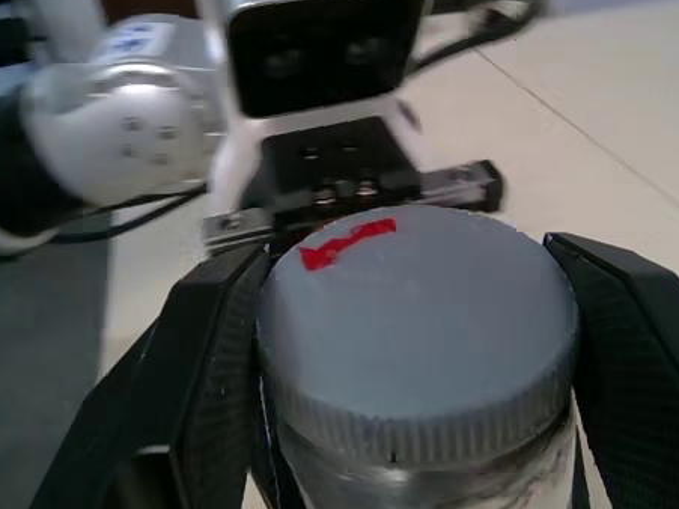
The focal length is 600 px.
width (the grey lid):
4.3 cm.
camera depth of the grey lid:
8.2 cm.
